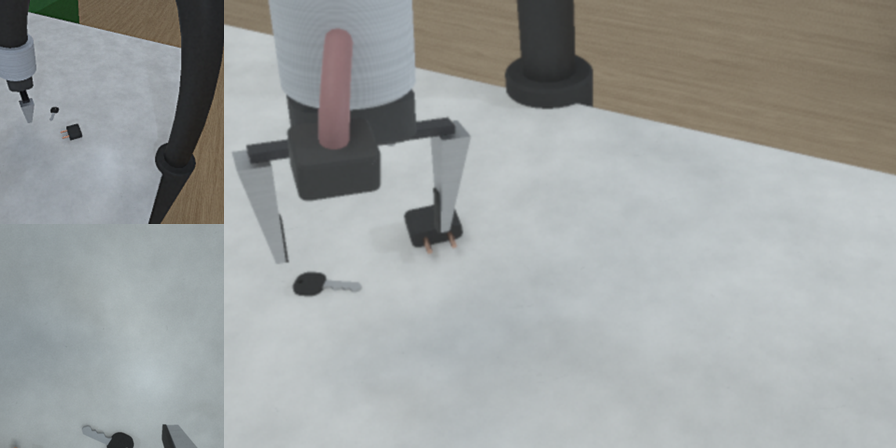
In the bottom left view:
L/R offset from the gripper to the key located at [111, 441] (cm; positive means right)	2
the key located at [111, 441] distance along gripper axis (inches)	3
